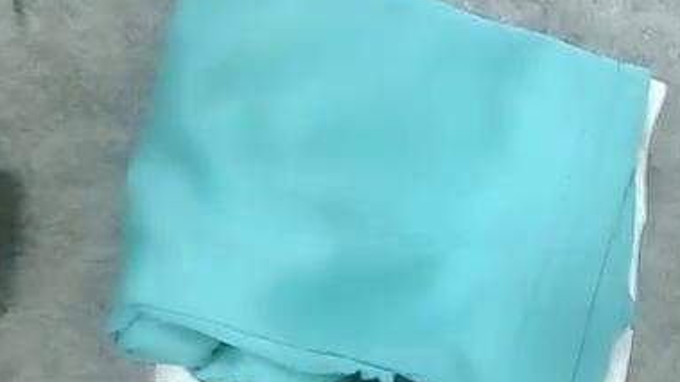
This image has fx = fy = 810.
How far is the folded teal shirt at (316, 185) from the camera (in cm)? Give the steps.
Actual size ~ 16.9 cm
Opposite edges: (132, 152), (637, 244)
Size in the image = sqrt((637 - 132)**2 + (244 - 152)**2) = 513 px
Depth = focal length * actual size / size in the image = 810 * 16.9 / 513 = 26.7 cm
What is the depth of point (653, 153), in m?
0.33
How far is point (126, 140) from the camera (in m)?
0.27
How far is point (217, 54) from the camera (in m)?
0.25
